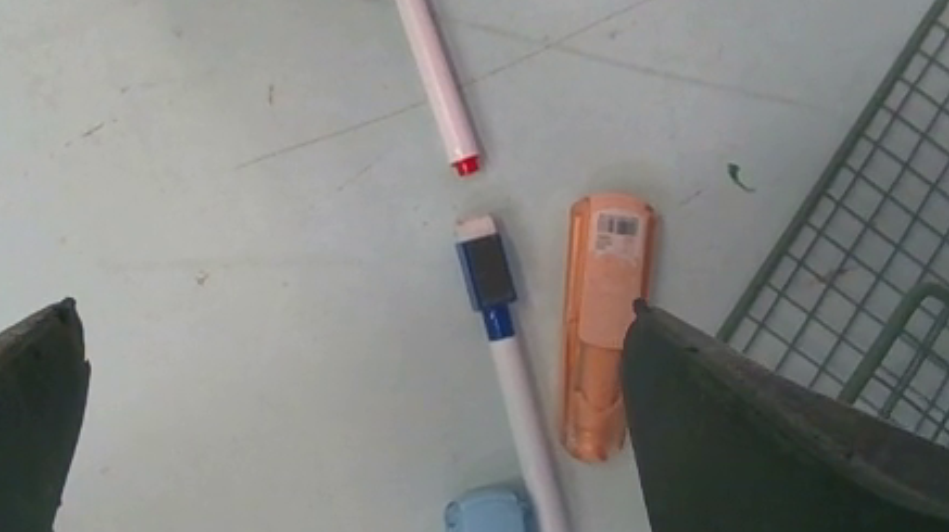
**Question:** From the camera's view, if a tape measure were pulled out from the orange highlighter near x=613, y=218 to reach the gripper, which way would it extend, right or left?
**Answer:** left

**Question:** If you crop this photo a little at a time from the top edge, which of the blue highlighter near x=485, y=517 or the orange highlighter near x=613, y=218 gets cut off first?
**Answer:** the orange highlighter

